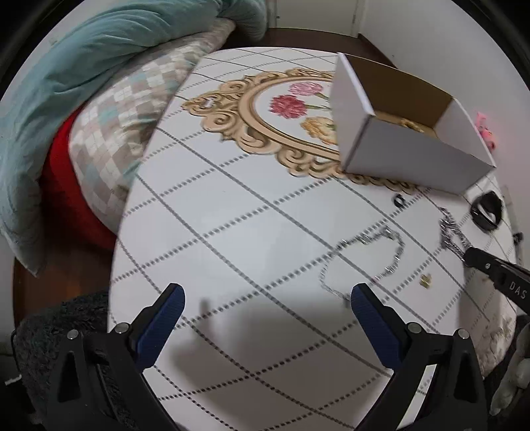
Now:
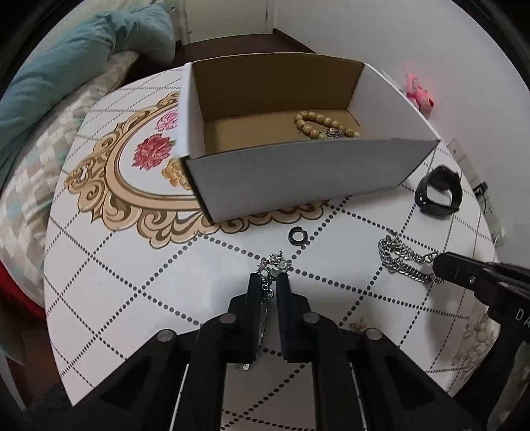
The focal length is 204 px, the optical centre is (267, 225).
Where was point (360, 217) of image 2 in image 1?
[436, 205]
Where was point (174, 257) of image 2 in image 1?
[311, 186]
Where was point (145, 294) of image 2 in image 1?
[277, 208]
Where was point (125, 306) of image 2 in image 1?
[251, 215]
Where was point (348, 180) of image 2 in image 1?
[435, 174]
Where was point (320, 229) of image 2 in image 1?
[411, 202]
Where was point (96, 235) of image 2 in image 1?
[225, 153]
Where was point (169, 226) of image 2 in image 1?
[307, 164]
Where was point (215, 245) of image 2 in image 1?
[344, 187]
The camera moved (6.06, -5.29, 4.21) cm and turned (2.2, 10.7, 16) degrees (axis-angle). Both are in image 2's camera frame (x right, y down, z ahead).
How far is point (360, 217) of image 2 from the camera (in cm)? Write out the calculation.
Same point in image 1: (436, 205)
Lens distortion: too large to triangulate
Depth ≈ 15.1 cm
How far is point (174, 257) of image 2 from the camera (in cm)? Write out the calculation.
Same point in image 1: (311, 186)
Lens distortion: too large to triangulate
Depth ≈ 13.0 cm
